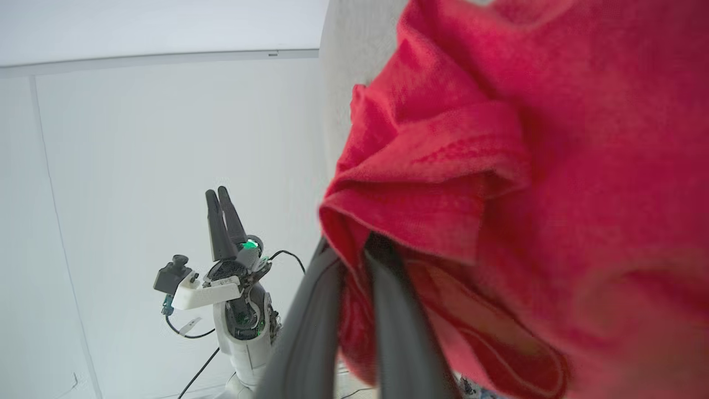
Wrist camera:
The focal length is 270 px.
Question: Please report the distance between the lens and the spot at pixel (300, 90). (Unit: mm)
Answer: 846 mm

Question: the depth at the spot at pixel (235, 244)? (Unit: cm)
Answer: 34.0 cm

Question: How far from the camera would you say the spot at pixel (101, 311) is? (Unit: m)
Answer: 0.798 m

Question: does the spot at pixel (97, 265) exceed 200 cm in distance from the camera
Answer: No

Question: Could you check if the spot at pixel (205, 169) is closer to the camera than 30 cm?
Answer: No

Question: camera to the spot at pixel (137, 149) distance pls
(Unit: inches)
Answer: 30.6 in

